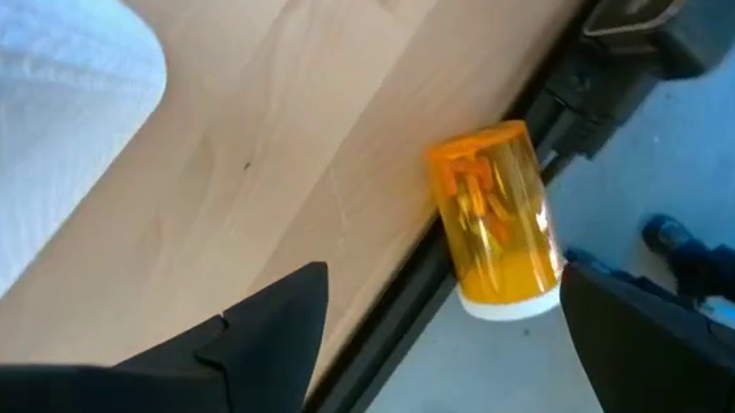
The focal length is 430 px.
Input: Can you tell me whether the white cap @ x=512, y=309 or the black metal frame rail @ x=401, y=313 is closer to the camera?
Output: The white cap is closer.
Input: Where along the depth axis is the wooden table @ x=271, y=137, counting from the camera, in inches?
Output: 7.0 inches.
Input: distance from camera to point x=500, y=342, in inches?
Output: That's 8.1 inches.
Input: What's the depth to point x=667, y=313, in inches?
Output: Around 2.8 inches.
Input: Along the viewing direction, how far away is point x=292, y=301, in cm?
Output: Its depth is about 8.3 centimeters.
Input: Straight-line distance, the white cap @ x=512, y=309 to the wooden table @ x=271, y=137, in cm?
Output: Roughly 12.1 centimeters.
